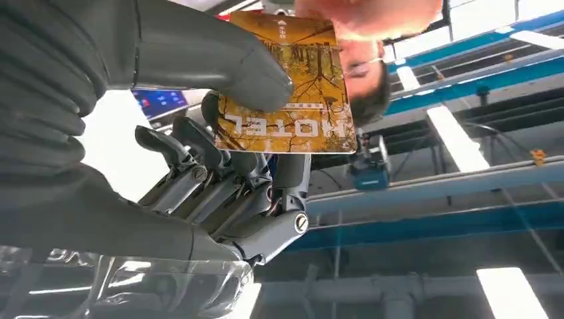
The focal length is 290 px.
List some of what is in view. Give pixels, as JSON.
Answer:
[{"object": "hotel card", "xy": [311, 85]}]

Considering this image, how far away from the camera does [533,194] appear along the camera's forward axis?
2.345 meters

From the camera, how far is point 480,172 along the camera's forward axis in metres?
2.166
